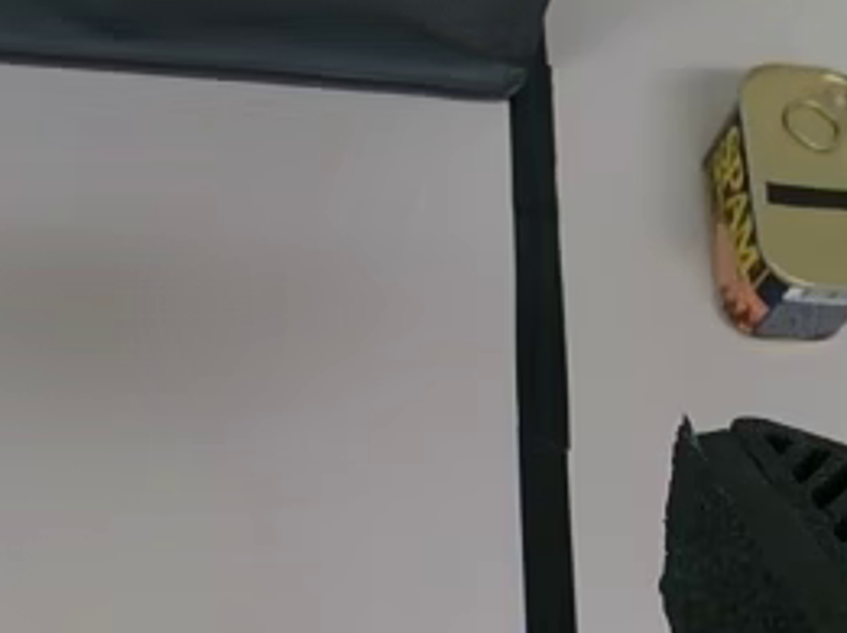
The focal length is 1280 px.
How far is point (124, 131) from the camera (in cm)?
51.8
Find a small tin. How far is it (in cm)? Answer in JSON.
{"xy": [809, 241], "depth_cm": 46.3}
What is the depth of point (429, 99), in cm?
53.6
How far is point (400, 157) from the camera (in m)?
0.52
